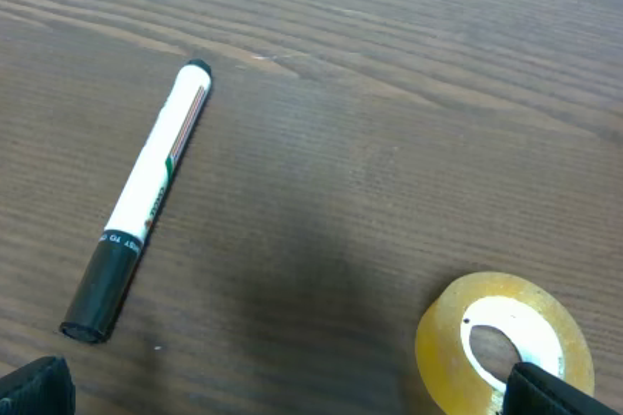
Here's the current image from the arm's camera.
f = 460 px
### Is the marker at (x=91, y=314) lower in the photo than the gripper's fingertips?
No.

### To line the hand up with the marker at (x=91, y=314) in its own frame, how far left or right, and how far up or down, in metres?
0.064 metres to the left, then 0.025 metres down.

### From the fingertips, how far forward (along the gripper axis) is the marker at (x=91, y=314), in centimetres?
5.6 centimetres.

